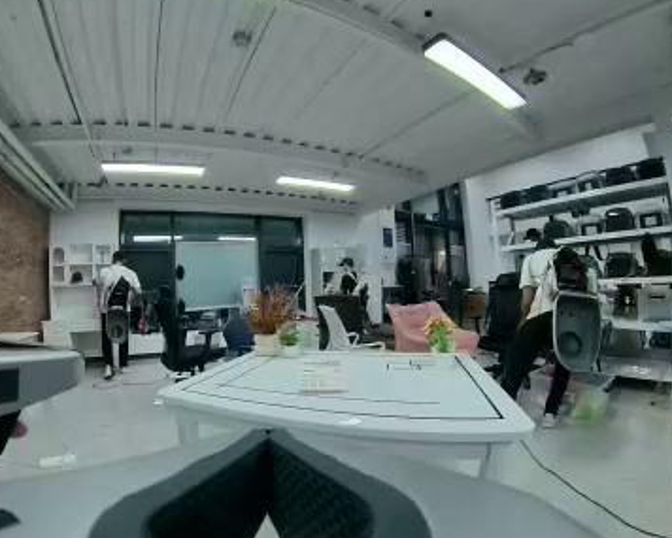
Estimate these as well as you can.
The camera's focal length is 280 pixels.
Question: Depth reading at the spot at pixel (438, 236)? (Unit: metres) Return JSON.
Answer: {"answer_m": 5.98}

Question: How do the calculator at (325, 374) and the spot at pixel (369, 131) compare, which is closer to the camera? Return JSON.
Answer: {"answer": "calculator at (325, 374)"}

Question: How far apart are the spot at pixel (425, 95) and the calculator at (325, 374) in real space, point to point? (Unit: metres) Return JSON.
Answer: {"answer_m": 2.88}

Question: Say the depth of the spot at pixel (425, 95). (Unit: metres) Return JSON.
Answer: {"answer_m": 2.63}

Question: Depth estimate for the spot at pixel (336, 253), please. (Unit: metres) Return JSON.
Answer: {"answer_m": 5.10}

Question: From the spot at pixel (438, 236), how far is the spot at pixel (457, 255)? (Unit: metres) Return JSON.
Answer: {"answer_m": 0.63}

